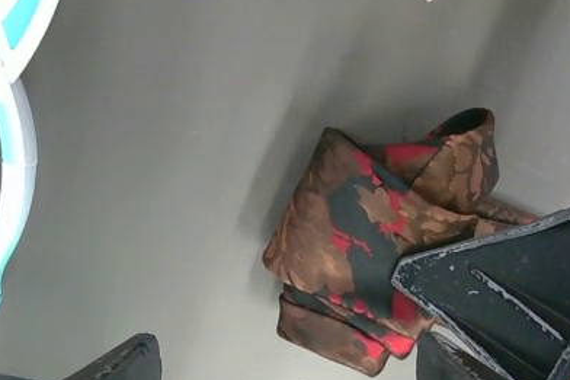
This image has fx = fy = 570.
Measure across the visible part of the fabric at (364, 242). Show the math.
True span ≈ 13.3 cm
Edge pixels: (281, 335), (486, 110)
Span in pixels = √((486 − 281)² + (335 − 110)²) = 304 px
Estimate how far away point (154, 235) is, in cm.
26.6
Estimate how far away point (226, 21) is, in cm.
23.3
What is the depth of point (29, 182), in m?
0.221
